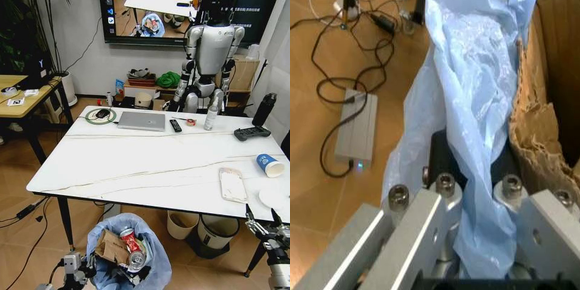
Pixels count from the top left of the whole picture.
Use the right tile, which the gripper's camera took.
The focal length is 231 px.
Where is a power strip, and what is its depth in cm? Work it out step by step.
Pixel: (355, 128)
Edge pixels: (341, 126), (373, 132)
Apparent span = sqrt((373 - 341)^2 + (132 - 126)^2) = 33 px
Real span: about 11.9 cm
Depth = focal length * real span / apparent span = 231 * 11.9 / 33 = 83.3 cm
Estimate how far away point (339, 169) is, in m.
0.848
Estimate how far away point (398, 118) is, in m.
1.056
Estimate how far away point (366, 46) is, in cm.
118.2
